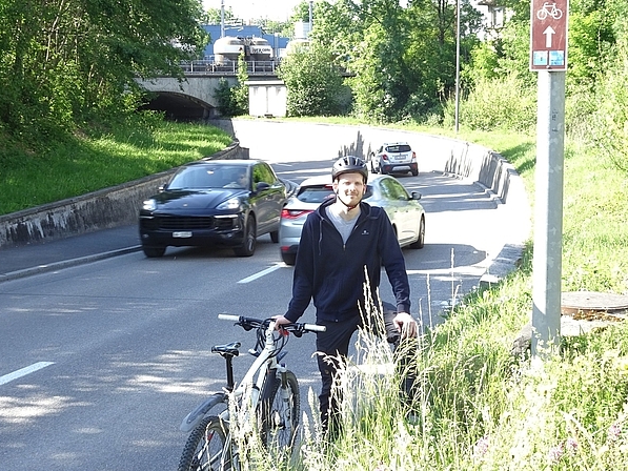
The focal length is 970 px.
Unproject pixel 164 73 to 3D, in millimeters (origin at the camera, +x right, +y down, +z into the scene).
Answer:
(-4981, -5420, 32317)

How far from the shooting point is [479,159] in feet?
142

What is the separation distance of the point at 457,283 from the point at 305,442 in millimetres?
8921

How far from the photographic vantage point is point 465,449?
453 cm

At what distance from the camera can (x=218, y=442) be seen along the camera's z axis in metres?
4.34

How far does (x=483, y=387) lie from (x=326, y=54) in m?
75.8

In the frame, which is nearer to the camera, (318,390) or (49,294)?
(318,390)

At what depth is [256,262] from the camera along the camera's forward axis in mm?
16539

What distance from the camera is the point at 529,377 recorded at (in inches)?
191

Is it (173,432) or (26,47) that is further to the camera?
(26,47)

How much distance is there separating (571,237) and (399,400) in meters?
8.18

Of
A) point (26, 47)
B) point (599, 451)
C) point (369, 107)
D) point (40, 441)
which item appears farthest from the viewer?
point (369, 107)

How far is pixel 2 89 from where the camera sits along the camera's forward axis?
24917mm

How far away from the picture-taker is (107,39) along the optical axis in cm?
2975

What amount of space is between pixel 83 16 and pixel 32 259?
53.8 feet

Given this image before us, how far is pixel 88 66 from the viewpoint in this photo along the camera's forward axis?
108 feet

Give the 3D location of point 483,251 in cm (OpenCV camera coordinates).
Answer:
(299, 29, 1709)

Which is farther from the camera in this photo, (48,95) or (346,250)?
(48,95)

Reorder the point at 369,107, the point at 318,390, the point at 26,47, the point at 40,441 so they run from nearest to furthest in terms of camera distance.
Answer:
the point at 40,441 < the point at 318,390 < the point at 26,47 < the point at 369,107

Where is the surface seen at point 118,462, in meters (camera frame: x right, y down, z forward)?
(-1.20, 1.39, 5.93)

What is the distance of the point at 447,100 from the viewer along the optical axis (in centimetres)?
6675

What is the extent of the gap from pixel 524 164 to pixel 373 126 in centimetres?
3324

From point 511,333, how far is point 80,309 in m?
6.24
